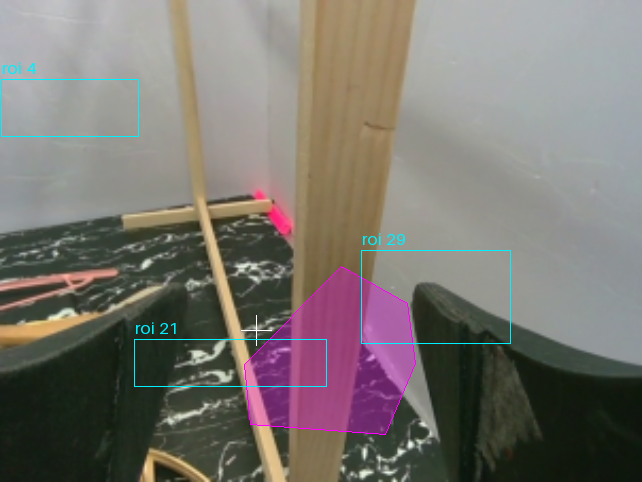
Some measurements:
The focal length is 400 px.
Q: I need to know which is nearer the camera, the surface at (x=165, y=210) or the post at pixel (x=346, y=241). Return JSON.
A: {"answer": "post at pixel (x=346, y=241)"}
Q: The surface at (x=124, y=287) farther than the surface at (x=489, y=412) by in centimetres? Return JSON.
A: {"answer_cm": 48.5}
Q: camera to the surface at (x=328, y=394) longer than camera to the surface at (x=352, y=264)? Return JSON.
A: {"answer": true}
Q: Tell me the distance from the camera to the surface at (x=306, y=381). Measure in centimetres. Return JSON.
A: {"answer_cm": 14.4}
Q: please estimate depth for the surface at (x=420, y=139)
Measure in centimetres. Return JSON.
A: {"answer_cm": 39.4}
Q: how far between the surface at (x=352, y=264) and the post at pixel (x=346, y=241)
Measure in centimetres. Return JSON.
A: {"answer_cm": 0.9}
